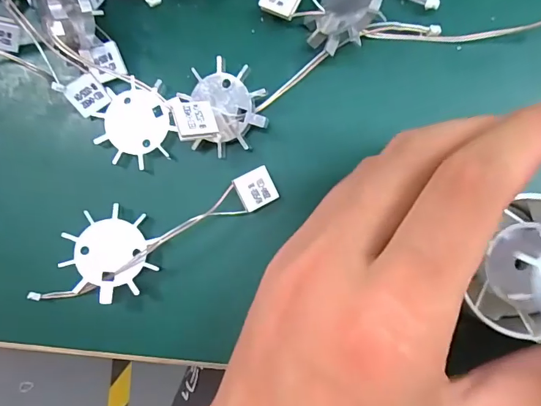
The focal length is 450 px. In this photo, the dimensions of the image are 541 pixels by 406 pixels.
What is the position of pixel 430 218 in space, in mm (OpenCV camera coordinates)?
(41, 4, 114)

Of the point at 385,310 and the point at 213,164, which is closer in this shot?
the point at 385,310

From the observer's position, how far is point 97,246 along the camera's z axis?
0.620ft

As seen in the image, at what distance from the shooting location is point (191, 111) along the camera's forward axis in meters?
0.178

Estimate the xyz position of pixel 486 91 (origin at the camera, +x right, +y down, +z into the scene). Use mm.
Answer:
(95, -49, 196)

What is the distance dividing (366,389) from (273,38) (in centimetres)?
15.2

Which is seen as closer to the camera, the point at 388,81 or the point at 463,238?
the point at 463,238

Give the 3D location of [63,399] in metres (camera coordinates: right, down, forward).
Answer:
(-0.312, 0.296, 0.672)

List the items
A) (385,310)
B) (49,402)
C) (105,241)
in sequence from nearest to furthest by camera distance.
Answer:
(385,310) < (105,241) < (49,402)

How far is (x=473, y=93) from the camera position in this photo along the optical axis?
197 millimetres

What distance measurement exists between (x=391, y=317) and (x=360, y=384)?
0.062 feet

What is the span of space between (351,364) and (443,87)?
139mm

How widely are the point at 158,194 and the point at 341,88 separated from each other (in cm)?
9.6

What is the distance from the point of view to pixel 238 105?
188 millimetres

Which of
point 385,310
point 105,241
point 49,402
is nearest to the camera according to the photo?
point 385,310

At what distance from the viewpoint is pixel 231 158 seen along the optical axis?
0.201 m

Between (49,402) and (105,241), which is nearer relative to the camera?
(105,241)

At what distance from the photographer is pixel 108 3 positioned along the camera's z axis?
208mm

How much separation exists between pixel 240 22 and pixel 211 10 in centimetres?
1.5

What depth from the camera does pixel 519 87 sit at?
0.192 m

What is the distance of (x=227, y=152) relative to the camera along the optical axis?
0.199 meters

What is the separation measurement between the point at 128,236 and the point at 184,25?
0.099m

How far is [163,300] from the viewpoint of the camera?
0.198m
